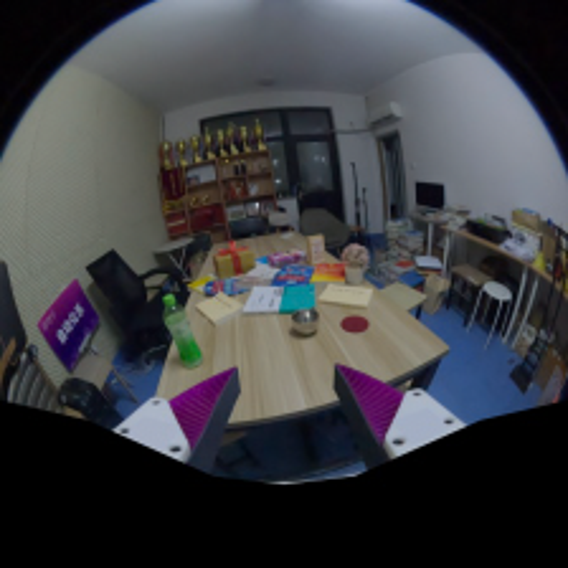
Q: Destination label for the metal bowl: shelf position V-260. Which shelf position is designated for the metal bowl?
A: The metal bowl is designated for shelf position V-260.
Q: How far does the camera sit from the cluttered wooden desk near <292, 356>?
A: 58.1 cm.
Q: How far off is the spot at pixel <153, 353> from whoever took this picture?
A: 164.0 cm.
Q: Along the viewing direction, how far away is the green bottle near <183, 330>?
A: 51.7 cm.
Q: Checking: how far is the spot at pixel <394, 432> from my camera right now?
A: 6.5 cm.
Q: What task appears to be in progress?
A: The open gripper is positioned at the table, apparently in preparation for handling an object, although the specific task is not evident.
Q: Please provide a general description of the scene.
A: The photograph shows an indoor room with a large wooden table holding papers, a metal bowl, a bottle and various colourful items. Shelves topped with gold trophies stand towards the back, and a cluttered desk with a monitor runs along the right side. Two gripper fingers with purple inner surfaces extend into the foreground.
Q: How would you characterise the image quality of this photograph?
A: The image is somewhat soft and low in resolution, with strong fisheye distortion and dark borders around the circular view.
